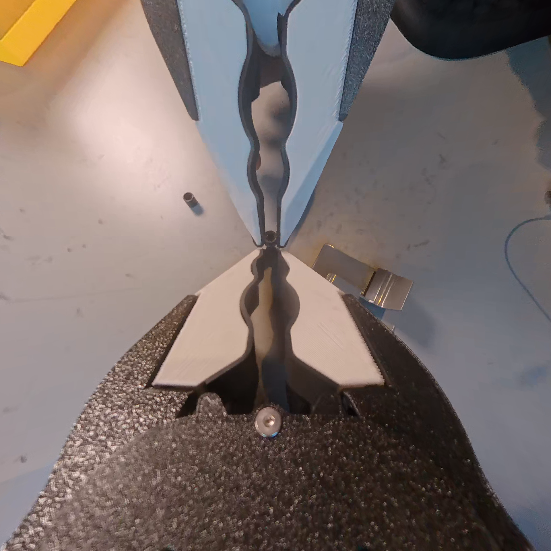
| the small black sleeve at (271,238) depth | 13.5 cm |
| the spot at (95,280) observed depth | 15.3 cm |
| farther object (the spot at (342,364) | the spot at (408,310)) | the spot at (408,310) |
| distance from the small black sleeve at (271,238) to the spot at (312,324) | 6.7 cm |
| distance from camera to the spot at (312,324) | 8.3 cm |
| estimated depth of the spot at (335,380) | 6.5 cm |
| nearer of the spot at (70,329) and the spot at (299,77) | the spot at (299,77) |
